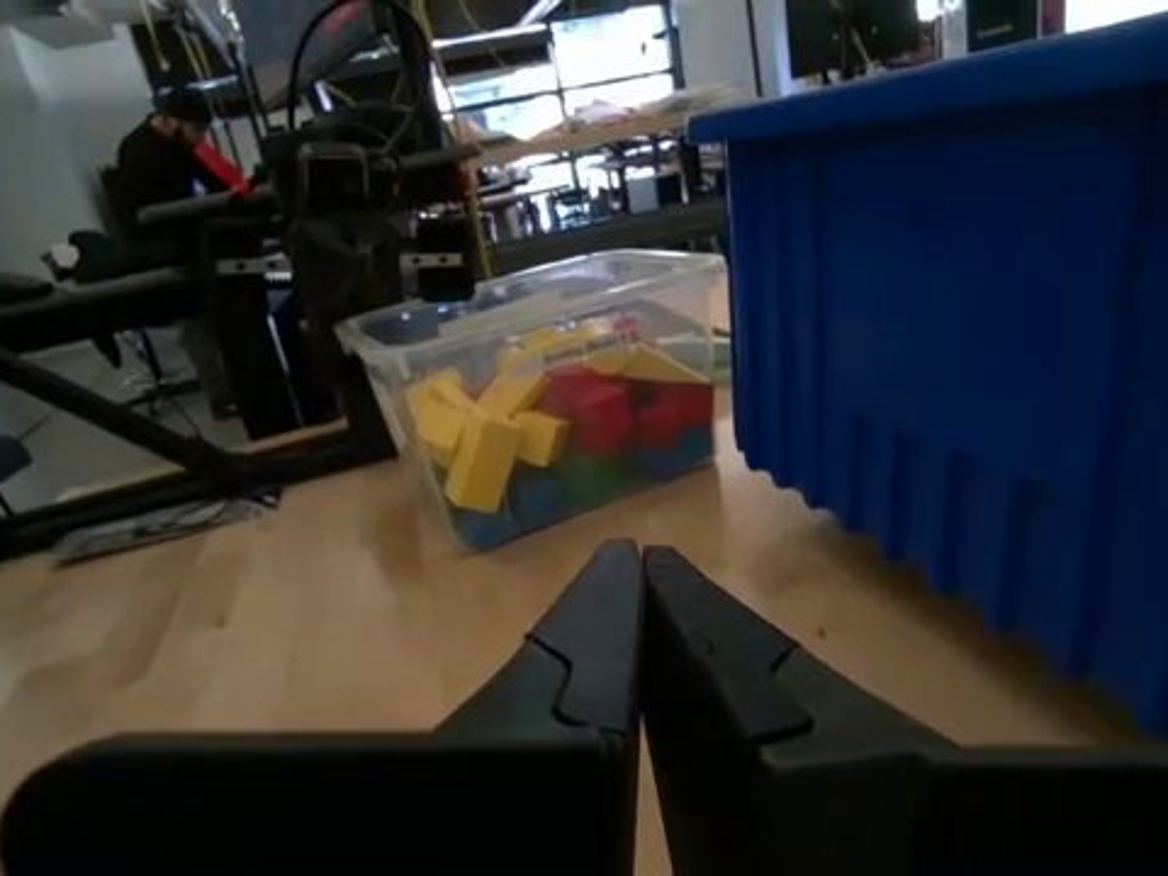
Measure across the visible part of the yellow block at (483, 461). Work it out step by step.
Actual size ≈ 6.4 cm
Opposite edges: (469, 509), (496, 418)
Size in the image = √((496 − 469)² + (509 − 418)²) = 95 px
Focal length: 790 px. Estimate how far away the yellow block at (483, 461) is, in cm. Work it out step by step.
Depth = focal length × actual size ÷ size in the image = 790 × 6.4 ÷ 95 = 53.2 cm
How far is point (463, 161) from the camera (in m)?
1.174
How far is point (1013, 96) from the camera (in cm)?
23.3
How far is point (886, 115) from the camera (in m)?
0.287
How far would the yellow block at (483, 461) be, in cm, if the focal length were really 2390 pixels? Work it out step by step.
Depth = focal length × actual size ÷ size in the image = 2390 × 6.4 ÷ 95 = 161.0 cm
